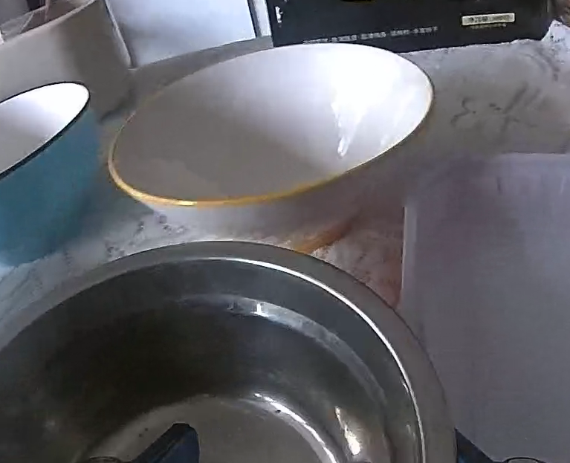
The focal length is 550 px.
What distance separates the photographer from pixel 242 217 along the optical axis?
202 millimetres

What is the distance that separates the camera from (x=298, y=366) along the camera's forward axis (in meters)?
0.162

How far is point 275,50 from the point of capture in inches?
12.06

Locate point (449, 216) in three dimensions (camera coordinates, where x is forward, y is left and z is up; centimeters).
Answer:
(26.0, -7.9, 0.8)

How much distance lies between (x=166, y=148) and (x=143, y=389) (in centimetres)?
14.0

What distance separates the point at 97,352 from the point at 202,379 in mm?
37

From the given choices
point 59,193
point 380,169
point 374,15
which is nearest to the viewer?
point 380,169

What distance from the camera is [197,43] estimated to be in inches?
62.72

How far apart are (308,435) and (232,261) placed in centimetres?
5.7

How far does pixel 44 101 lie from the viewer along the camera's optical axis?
35.0 centimetres

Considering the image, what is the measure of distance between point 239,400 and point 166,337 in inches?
1.26

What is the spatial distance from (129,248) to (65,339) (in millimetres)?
134

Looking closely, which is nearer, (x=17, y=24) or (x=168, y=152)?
(x=168, y=152)

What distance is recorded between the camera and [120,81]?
455 mm

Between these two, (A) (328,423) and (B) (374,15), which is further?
(B) (374,15)

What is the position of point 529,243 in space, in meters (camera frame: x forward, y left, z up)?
(0.242, -0.114, -0.003)

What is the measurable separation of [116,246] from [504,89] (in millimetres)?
274

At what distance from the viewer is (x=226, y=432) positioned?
16.9 centimetres

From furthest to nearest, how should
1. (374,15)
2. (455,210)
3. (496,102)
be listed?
(374,15)
(496,102)
(455,210)

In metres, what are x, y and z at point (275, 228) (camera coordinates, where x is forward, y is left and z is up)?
(0.211, 0.004, 0.001)

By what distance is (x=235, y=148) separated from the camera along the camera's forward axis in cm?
30.7

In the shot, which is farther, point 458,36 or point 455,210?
point 458,36

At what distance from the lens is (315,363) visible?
0.515 feet
